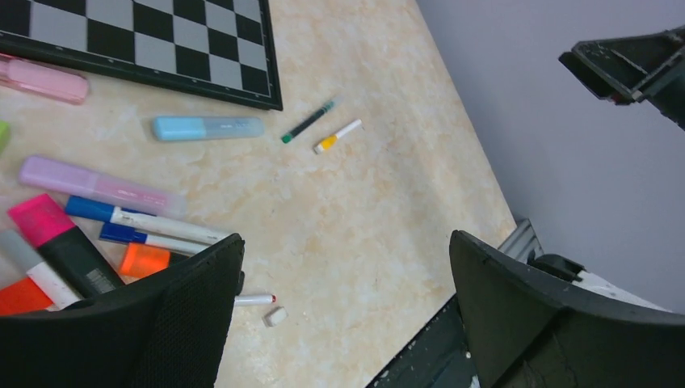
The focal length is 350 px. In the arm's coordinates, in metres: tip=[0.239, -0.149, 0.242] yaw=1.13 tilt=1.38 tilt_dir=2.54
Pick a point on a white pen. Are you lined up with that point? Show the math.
White pen: pixel (84, 208)
Spot straight below the gripper: (189, 303)
Error right in the picture ≈ -0.097 m
Error up in the picture ≈ 0.059 m
Picture right, in the arm's axes = (cos(yaw), sin(yaw)) = (cos(1.13), sin(1.13)) = (0.427, 0.904)
Picture up, in the arm's axes = (-sin(yaw), cos(yaw)) = (-0.904, 0.427)
Move = error right × picture right + error up × picture up = -0.097 × (0.427, 0.904) + 0.059 × (-0.904, 0.427) = (-0.095, -0.062) m
New position = tip + move = (0.239, -0.149) + (-0.095, -0.062) = (0.144, -0.211) m
Length of the move = √((-0.095)² + (-0.062)²) = 0.113 m
Lined up (within 0.02 m)? 0.113 ≥ 0.02, so no
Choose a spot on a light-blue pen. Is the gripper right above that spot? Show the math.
Light-blue pen: pixel (174, 128)
Spot straight below the gripper: (189, 303)
Error right in the picture ≈ -0.050 m
Error up in the picture ≈ 0.153 m
Picture right, in the arm's axes = (cos(yaw), sin(yaw)) = (cos(1.13), sin(1.13)) = (0.427, 0.904)
Picture up, in the arm's axes = (-sin(yaw), cos(yaw)) = (-0.904, 0.427)
Move = error right × picture right + error up × picture up = -0.050 × (0.427, 0.904) + 0.153 × (-0.904, 0.427) = (-0.160, 0.020) m
New position = tip + move = (0.239, -0.149) + (-0.160, 0.020) = (0.079, -0.129) m
Length of the move = √((-0.160)² + 0.020²) = 0.161 m
Lined up (within 0.02 m)? 0.161 ≥ 0.02, so no
